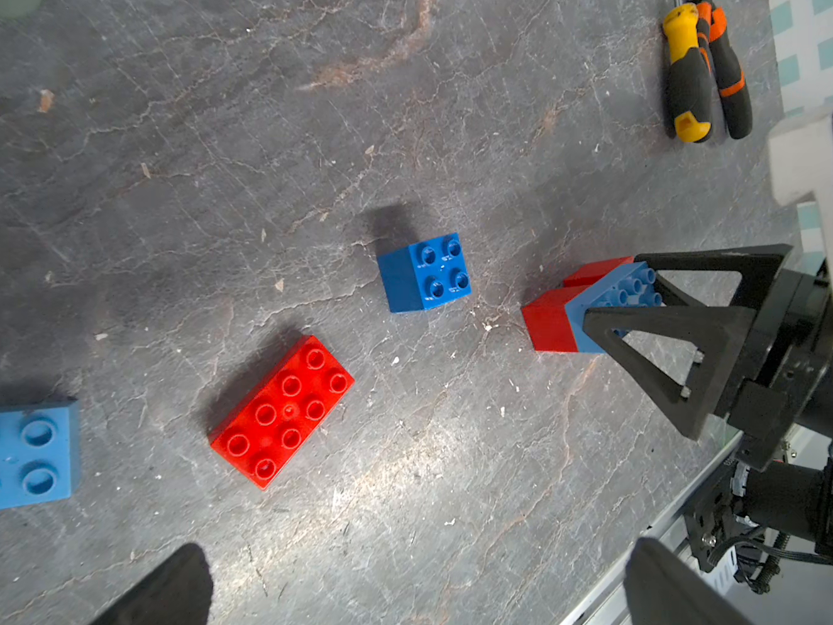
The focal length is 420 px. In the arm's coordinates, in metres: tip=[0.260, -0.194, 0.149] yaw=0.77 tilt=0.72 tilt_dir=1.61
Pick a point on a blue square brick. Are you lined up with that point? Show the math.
Blue square brick: at (14, 449)
Where the gripper would land, going straight down: (285, 459)
Error right in the picture ≈ -0.096 m
Error up in the picture ≈ 0.015 m
Picture right, in the arm's axes = (cos(yaw), sin(yaw)) = (cos(0.77), sin(0.77)) = (0.718, 0.696)
Picture up, in the arm's axes = (-sin(yaw), cos(yaw)) = (-0.696, 0.718)
Move = error right * picture right + error up * picture up = -0.096 * (0.718, 0.696) + 0.015 * (-0.696, 0.718) = (-0.079, -0.056) m
New position = tip + move = (0.260, -0.194) + (-0.079, -0.056) = (0.181, -0.250) m
Length of the move = sqrt((-0.079)^2 + (-0.056)^2) = 0.097 m
Lined up (within 0.02 m)? 0.097 >= 0.02, so no
